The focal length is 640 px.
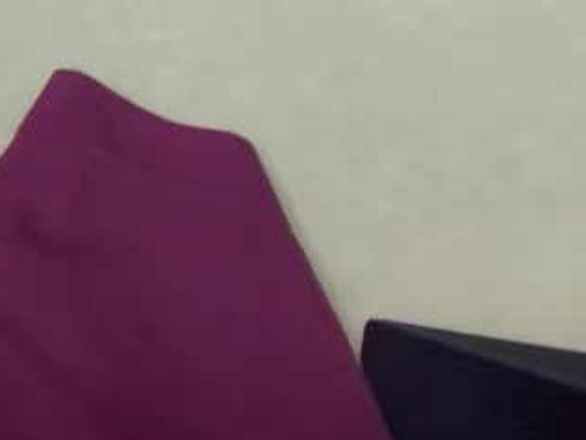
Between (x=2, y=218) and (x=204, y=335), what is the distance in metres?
0.068

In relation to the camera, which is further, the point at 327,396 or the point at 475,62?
the point at 475,62

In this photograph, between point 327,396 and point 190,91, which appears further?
point 190,91

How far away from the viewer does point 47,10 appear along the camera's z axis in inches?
8.03

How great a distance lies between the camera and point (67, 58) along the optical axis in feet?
0.643

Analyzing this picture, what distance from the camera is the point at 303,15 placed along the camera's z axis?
0.207 metres

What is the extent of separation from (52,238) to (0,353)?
0.036 meters

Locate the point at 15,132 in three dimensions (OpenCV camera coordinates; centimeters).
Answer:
(-8.6, -2.7, 18.4)

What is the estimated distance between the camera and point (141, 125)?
0.605 ft

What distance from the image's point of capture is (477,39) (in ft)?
0.684

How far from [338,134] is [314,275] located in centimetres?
4.6

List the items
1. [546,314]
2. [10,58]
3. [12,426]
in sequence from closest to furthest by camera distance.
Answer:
1. [12,426]
2. [546,314]
3. [10,58]

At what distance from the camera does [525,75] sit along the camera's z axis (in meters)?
0.204

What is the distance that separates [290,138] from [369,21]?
0.054 metres

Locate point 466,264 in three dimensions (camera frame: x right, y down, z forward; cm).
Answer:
(5.0, 1.3, 17.8)

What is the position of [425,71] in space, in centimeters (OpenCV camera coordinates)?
(4.4, -4.7, 20.1)

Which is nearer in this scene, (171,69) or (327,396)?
(327,396)

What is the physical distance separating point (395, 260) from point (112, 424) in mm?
88

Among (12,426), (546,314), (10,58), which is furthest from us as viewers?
(10,58)

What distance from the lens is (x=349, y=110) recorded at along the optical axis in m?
0.194

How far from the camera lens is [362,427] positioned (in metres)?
0.156

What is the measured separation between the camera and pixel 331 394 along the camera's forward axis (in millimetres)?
158

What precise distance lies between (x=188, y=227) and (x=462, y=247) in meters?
0.078
